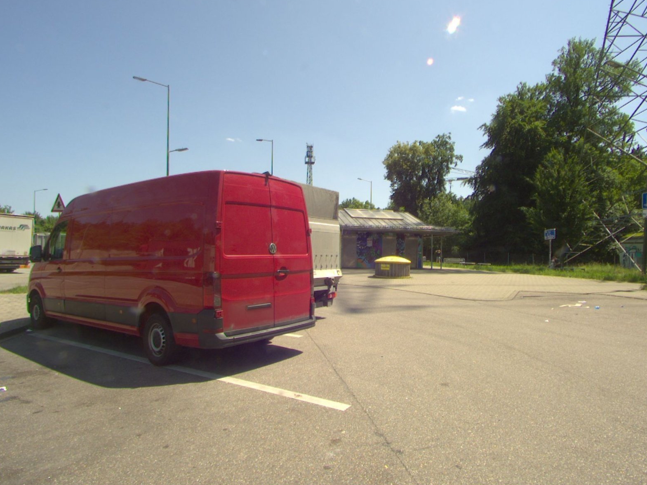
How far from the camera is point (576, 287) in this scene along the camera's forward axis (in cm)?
1664

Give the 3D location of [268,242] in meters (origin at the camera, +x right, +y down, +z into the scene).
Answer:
(-0.74, 0.00, 5.51)

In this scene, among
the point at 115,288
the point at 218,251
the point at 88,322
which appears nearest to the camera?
the point at 218,251

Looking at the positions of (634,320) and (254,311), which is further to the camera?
(634,320)

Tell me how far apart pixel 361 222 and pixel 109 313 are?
927 inches

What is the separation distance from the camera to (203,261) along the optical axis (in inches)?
197

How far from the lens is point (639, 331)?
7505mm

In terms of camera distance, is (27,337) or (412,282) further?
(412,282)

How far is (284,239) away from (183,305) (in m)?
1.57

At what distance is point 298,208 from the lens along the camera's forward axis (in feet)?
19.9

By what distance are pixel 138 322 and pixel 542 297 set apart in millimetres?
12804

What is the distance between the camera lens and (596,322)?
8.43m

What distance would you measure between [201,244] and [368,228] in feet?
75.4

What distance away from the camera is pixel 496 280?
65.7ft

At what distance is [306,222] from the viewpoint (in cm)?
621

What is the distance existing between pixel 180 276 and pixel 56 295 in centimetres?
402

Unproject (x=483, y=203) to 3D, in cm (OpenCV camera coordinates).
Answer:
(2019, -467, 5014)

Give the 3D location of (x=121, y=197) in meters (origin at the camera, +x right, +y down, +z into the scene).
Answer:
(-3.14, -0.67, 6.48)

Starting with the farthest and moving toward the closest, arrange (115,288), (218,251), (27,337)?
1. (27,337)
2. (115,288)
3. (218,251)

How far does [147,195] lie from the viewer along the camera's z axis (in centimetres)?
600

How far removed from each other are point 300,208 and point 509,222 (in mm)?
51982

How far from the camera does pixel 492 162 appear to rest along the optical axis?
168ft
